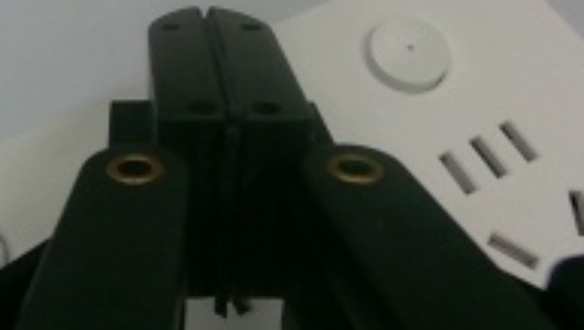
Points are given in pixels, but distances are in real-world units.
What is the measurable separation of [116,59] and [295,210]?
0.085 m

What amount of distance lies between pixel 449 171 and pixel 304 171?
0.149ft

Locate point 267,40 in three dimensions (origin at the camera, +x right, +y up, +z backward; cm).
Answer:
(-0.4, 1.9, -10.1)

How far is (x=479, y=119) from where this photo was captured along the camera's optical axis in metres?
0.121

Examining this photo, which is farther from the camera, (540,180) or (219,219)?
(540,180)

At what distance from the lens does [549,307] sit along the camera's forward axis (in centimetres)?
6.8

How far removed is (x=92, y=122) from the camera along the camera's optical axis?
10.8 cm

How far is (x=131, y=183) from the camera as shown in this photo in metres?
0.071

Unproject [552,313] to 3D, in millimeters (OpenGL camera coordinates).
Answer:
(23, -13, -68)

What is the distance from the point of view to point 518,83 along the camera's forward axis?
126 mm

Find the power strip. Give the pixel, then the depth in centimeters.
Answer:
(485, 101), 12.3 centimeters

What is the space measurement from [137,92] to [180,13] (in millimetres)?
43

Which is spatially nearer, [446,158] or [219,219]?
[219,219]

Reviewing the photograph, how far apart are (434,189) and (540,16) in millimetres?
43

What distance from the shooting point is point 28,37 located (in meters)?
0.147

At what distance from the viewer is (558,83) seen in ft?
0.417

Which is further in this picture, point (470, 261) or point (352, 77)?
point (352, 77)

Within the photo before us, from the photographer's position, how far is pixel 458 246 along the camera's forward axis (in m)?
0.069
